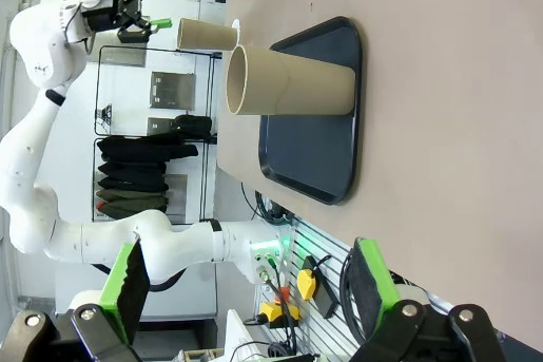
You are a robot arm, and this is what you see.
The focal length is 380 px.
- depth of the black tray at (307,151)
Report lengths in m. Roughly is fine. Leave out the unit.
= 0.61
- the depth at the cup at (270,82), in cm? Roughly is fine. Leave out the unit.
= 43
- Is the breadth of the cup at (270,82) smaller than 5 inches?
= Yes.
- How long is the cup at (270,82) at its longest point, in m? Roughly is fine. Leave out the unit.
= 0.17
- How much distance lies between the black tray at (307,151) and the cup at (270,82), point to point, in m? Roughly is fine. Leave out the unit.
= 0.21
